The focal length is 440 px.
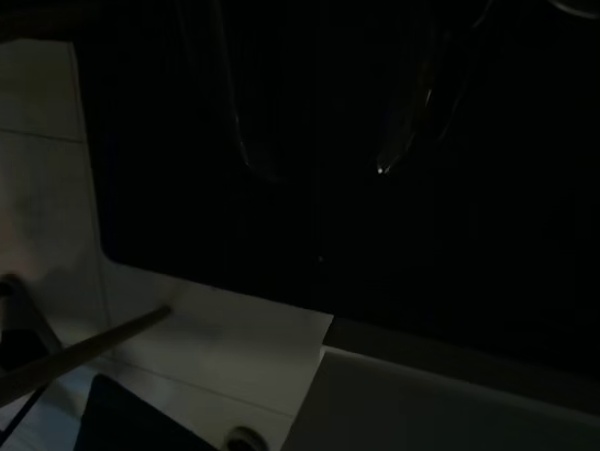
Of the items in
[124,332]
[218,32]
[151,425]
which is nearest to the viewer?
[218,32]

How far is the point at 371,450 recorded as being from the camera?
556 millimetres

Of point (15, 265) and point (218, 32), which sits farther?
point (15, 265)

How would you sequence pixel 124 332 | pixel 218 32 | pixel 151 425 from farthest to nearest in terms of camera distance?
pixel 151 425, pixel 124 332, pixel 218 32

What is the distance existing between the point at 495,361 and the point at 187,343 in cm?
62.6

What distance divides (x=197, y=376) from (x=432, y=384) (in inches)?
21.59

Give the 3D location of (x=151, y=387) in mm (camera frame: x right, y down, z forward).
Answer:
(-367, 400, 1058)

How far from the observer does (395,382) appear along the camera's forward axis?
2.230 ft

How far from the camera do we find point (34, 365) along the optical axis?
2.221 feet

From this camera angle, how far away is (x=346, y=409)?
61.5cm

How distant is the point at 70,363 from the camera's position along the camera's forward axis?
0.721 meters

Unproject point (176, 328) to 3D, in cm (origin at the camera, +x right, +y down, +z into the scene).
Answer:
(-27.4, 22.7, 95.6)

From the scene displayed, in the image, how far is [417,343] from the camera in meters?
0.771

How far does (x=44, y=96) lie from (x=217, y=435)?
84.6 centimetres

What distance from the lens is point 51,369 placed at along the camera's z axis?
69.1 centimetres

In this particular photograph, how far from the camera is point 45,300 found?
3.511 feet

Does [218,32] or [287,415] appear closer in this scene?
[218,32]

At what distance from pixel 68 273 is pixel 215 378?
1.394ft

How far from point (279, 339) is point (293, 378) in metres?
0.097

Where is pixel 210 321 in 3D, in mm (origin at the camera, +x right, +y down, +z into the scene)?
(-190, 204, 917)

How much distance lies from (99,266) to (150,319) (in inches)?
7.35

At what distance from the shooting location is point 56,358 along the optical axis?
2.325 ft
